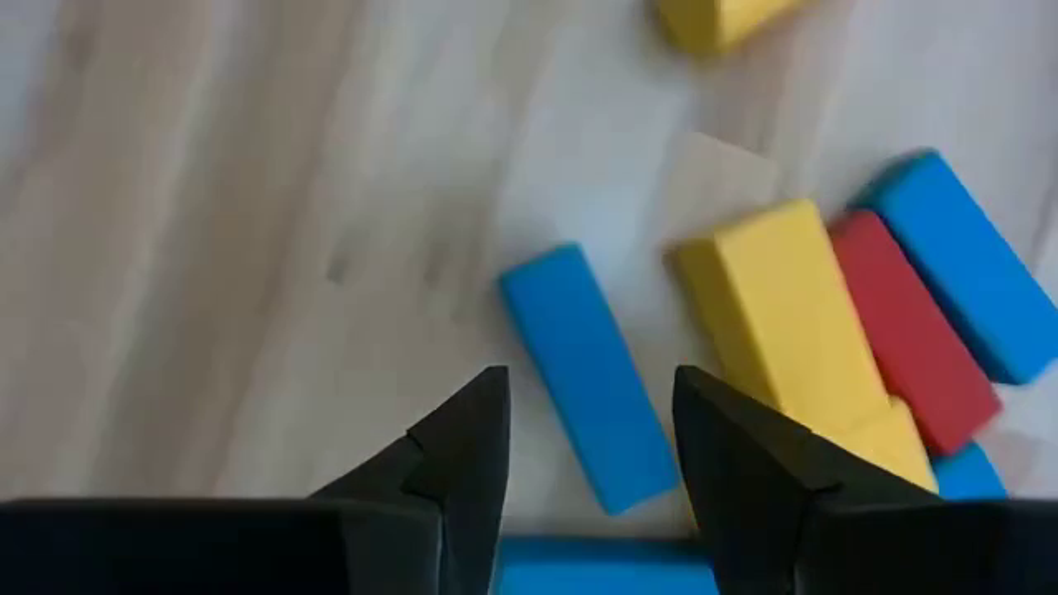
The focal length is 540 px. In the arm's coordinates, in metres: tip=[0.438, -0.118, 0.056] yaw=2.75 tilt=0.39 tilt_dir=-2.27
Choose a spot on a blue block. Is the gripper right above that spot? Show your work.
Blue block: pixel (552, 295)
Going straight down, the gripper lands at: (554, 368)
Error right in the picture ≈ -0.001 m
Error up in the picture ≈ 0.020 m
Picture right, in the arm's axes = (cos(yaw), sin(yaw)) = (cos(2.75), sin(2.75)) = (-0.924, 0.382)
Picture up, in the arm's axes = (-sin(yaw), cos(yaw)) = (-0.382, -0.924)
Move = error right × picture right + error up × picture up = -0.001 × (-0.924, 0.382) + 0.020 × (-0.382, -0.924) = (-0.007, -0.019) m
Goal = tip + move = (0.438, -0.118) + (-0.007, -0.019) = (0.431, -0.137) m
Distance to move = √((-0.007)² + (-0.019)²) = 0.02025 m
Lined up (within 0.02 m)? 0.02025 ≥ 0.02, so no
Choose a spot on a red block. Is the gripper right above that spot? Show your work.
Red block: pixel (934, 377)
Going straight down, the gripper lands at: (554, 368)
Error right in the picture ≈ 0.119 m
Error up in the picture ≈ -0.004 m
Picture right, in the arm's axes = (cos(yaw), sin(yaw)) = (cos(2.75), sin(2.75)) = (-0.924, 0.382)
Picture up, in the arm's axes = (-sin(yaw), cos(yaw)) = (-0.382, -0.924)
Move = error right × picture right + error up × picture up = 0.119 × (-0.924, 0.382) + (-0.004) × (-0.382, -0.924) = (-0.108, 0.049) m
Goal = tip + move = (0.438, -0.118) + (-0.108, 0.049) = (0.330, -0.069) m
Distance to move = √((-0.108)² + 0.049²) = 0.119 m
Lined up (within 0.02 m)? 0.119 ≥ 0.02, so no
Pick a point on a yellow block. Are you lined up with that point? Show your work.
Yellow block: pixel (700, 33)
Going straight down, the gripper lands at: (554, 368)
Error right in the picture ≈ 0.038 m
Error up in the picture ≈ 0.092 m
Picture right, in the arm's axes = (cos(yaw), sin(yaw)) = (cos(2.75), sin(2.75)) = (-0.924, 0.382)
Picture up, in the arm's axes = (-sin(yaw), cos(yaw)) = (-0.382, -0.924)
Move = error right × picture right + error up × picture up = 0.038 × (-0.924, 0.382) + 0.092 × (-0.382, -0.924) = (-0.070, -0.070) m
Goal = tip + move = (0.438, -0.118) + (-0.070, -0.070) = (0.368, -0.188) m
Distance to move = √((-0.070)² + (-0.070)²) = 0.099 m
Lined up (within 0.02 m)? 0.099 ≥ 0.02, so no
